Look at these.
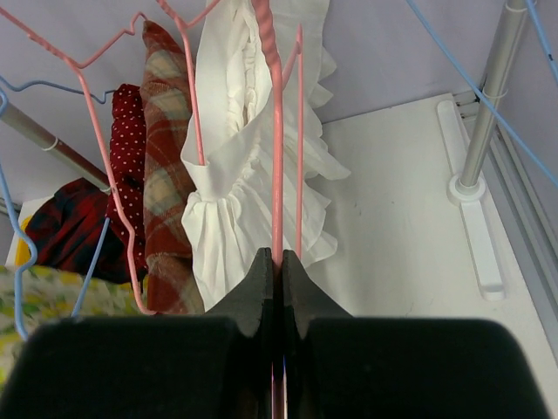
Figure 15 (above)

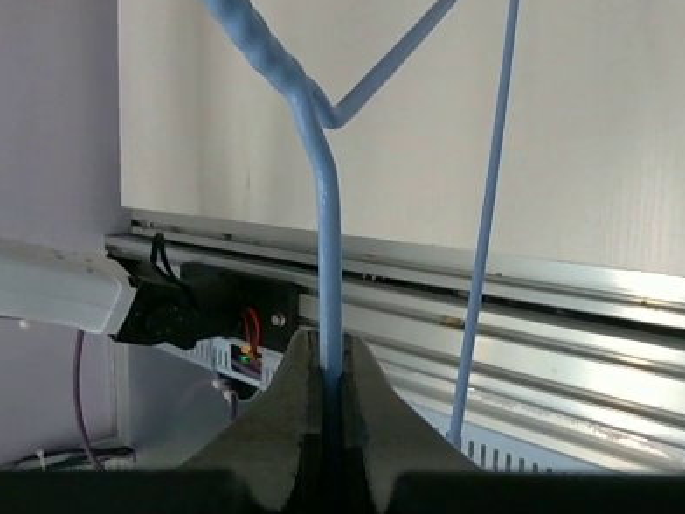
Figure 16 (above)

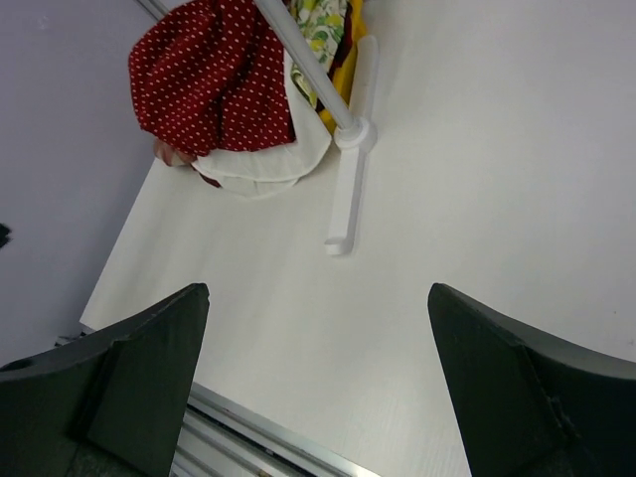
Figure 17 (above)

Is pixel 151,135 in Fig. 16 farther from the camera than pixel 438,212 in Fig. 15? Yes
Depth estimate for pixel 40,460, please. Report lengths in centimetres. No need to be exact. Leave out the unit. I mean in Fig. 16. 89
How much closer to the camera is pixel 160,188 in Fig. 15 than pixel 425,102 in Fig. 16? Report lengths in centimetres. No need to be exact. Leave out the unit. 17
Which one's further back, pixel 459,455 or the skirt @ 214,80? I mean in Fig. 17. skirt @ 214,80
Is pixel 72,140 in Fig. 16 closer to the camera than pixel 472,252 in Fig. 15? No
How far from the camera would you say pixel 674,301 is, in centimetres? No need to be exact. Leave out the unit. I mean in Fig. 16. 41
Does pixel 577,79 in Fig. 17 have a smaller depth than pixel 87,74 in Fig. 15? Yes
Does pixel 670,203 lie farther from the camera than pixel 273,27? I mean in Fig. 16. No
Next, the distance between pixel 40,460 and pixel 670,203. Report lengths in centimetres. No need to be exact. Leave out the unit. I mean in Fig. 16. 82
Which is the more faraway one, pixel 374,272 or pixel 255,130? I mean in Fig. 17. pixel 255,130
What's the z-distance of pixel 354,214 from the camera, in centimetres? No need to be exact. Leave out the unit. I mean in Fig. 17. 52
